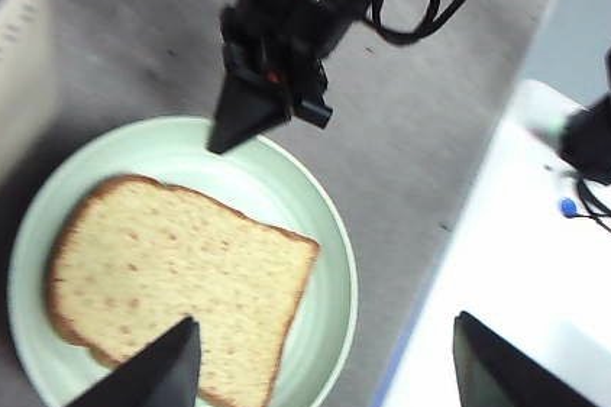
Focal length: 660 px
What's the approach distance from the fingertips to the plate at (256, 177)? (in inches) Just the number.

13.5

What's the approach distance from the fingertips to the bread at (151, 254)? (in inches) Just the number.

10.6

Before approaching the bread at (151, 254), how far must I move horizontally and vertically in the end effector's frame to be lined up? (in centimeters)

left 11.3 / down 12.3

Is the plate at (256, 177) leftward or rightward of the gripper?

left

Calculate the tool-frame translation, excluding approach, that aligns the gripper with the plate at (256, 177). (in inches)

left 2.1 / down 3.9

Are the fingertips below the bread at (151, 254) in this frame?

yes

